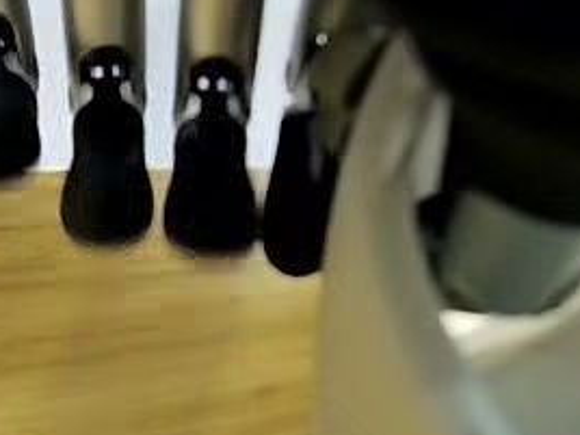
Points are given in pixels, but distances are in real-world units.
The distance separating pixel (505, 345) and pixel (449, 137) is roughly 3.1 inches.
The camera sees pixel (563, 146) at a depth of 2.6 inches.
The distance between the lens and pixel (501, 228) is 3.1 inches.
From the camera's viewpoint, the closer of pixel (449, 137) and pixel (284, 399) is pixel (449, 137).
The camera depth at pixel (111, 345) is 4.7 inches.
